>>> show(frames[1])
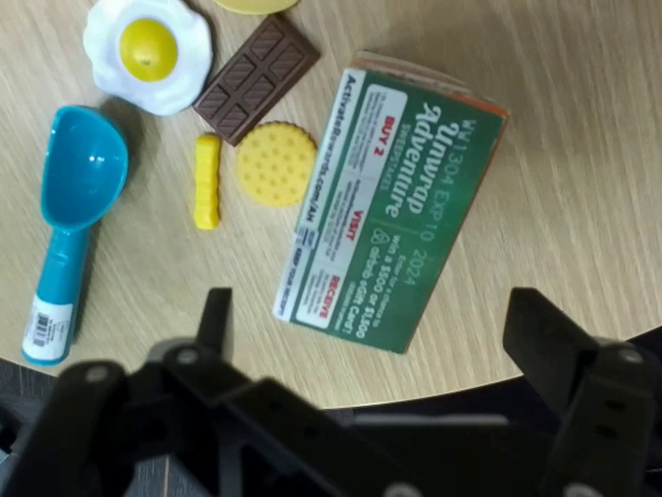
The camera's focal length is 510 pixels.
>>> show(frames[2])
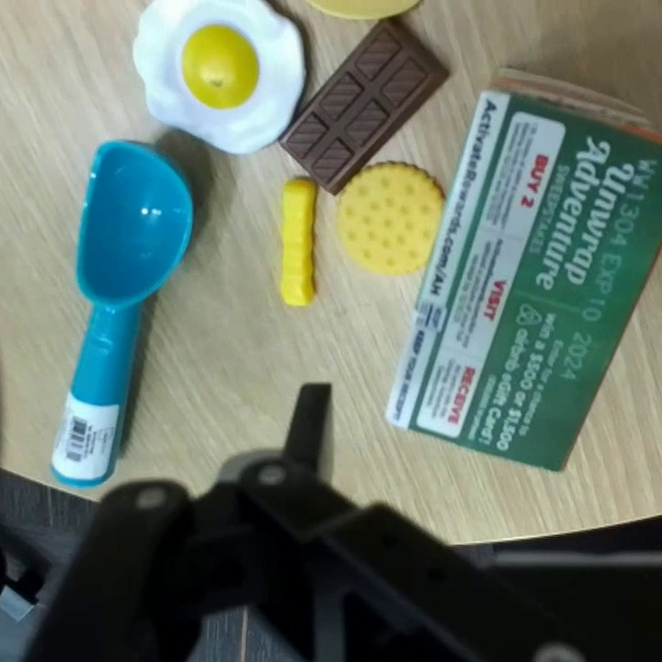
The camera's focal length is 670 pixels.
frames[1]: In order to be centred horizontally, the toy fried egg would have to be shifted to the right.
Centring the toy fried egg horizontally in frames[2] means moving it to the right.
